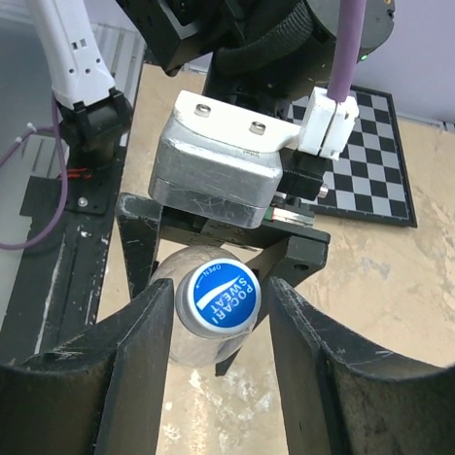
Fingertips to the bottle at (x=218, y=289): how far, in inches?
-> 0.2 inches
